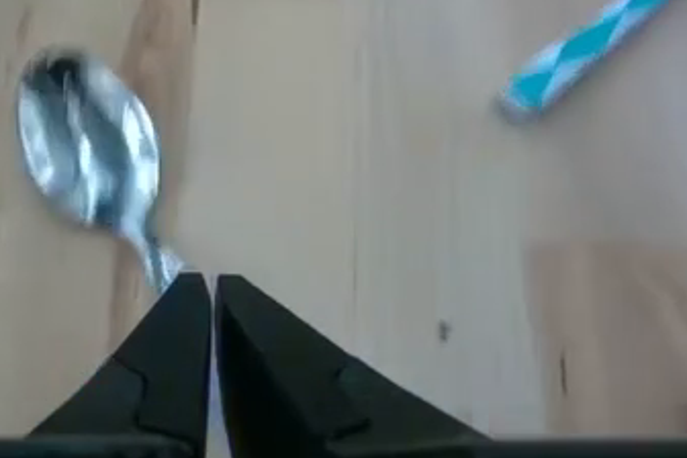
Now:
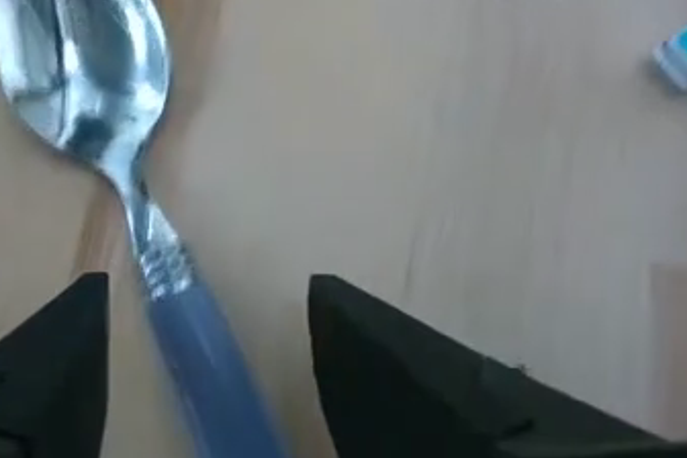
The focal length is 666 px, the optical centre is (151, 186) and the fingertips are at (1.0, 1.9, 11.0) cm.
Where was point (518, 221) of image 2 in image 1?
[424, 227]
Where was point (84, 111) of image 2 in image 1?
[100, 195]
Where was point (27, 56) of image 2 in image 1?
[53, 158]
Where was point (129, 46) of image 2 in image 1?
[128, 143]
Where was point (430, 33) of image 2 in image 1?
[342, 101]
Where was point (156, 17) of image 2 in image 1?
[145, 117]
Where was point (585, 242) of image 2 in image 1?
[473, 234]
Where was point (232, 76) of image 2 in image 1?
[205, 152]
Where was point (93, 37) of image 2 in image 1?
[100, 140]
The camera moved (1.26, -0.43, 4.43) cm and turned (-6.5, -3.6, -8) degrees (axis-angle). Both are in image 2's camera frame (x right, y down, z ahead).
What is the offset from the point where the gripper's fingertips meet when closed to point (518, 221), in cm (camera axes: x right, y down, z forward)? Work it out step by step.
Match in image 1: (424, 227)
Lens distortion: small
Corrected for the turn = (424, 227) rotated by (6.5, 3.6, 8) degrees = (470, 193)
Parallax in x = 470 − 518 = -48 px
Pixels from centre = 470 − 151 = 319 px
Depth = (focal length × move right − pixels from centre × move ahead) ÷ parallax = (666 × 1.26 − 319 × 4.43) ÷ (-48) = (839.16 − 1413.17) ÷ (-48) = -574.01 ÷ (-48) = 12.0 cm
Right of the camera = (x − centre x) × depth ÷ focal length = (518 − 151) × 12.0 ÷ 666 = 6.6 cm
Down from the camera = (y − centre y) × depth ÷ focal length = (221 − 186) × 12.0 ÷ 666 = 0.6 cm
From the fingertips = (right, down, depth) − fingertips = (6.6, 0.6, 12.0) − (1.0, 1.9, 11.0) = (5.6, -1.3, 1.0) cm
Would closing now pinch that exact spot? no
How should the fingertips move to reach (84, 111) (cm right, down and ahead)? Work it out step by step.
Match in image 1: (100, 195)
Lens distortion: small
Corrected for the turn = (100, 195) rotated by (6.5, 3.6, 8) degrees = (146, 115)
Parallax in x = 146 − 84 = 62 px
Pixels from centre = 146 − 151 = -5 px
Depth = (focal length × move right − pixels from centre × move ahead) ÷ parallax = (666 × 1.26 − (-5) × 4.43) ÷ 62 = (839.16 − (-22.15)) ÷ 62 = 861.31 ÷ 62 = 13.9 cm
Right of the camera = (x − centre x) × depth ÷ focal length = (84 − 151) × 13.9 ÷ 666 = -1.4 cm
Down from the camera = (y − centre y) × depth ÷ focal length = (111 − 186) × 13.9 ÷ 666 = -1.6 cm
From the fingertips = (right, down, depth) − fingertips = (-1.4, -1.6, 13.9) − (1.0, 1.9, 11.0) = (-2.4, -3.5, 2.9) cm
Would closing now pinch that exact spot? no
